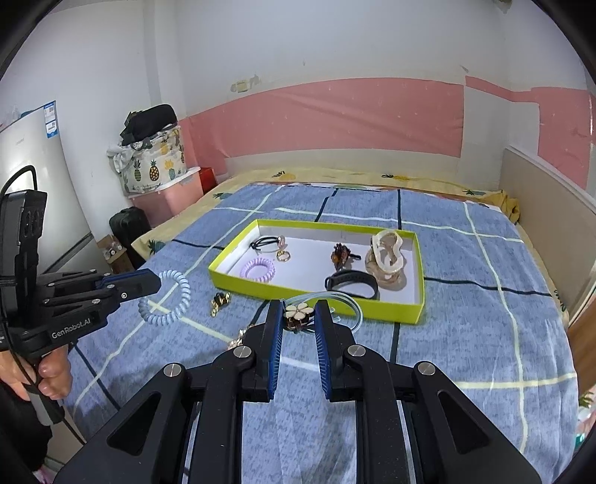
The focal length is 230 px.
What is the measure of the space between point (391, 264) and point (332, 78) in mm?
1345

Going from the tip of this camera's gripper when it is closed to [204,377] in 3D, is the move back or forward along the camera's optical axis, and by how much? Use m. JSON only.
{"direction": "back", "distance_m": 0.065}

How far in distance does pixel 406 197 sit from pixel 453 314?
32.2cm

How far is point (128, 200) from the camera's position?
1417mm

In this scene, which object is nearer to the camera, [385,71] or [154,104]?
[385,71]

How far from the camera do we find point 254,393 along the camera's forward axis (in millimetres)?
61

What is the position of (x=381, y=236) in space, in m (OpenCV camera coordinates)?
(0.124, -0.019, 0.316)

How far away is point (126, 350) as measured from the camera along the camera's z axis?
22.4 centimetres

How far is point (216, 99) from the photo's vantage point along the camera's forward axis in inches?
56.84

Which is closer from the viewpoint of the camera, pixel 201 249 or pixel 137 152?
pixel 201 249

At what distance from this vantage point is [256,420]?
161 mm

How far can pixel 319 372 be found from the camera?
199mm

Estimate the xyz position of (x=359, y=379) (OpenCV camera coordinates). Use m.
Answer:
(0.020, 0.042, 0.063)

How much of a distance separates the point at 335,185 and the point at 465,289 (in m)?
0.429

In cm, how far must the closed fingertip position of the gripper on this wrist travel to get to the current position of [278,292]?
14.1

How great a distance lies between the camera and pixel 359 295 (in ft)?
0.895

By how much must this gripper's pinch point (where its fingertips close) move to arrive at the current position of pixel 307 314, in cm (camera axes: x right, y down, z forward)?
(0.4, -0.4, -1.6)

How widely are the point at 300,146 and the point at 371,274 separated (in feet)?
4.520

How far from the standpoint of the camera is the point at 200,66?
1.296 meters

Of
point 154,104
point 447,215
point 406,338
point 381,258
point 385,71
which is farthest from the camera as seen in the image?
point 154,104

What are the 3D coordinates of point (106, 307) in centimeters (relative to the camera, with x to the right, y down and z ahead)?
(-13.3, 4.0, 11.5)

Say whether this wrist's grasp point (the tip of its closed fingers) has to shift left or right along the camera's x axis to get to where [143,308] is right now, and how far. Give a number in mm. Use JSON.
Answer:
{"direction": "left", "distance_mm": 134}

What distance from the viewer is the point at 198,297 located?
12.00 inches

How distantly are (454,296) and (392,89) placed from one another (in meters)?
1.286

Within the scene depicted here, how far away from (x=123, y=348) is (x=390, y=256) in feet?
1.271

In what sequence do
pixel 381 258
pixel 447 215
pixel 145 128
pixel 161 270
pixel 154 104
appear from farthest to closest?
pixel 154 104
pixel 145 128
pixel 447 215
pixel 161 270
pixel 381 258

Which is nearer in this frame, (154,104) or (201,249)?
(201,249)
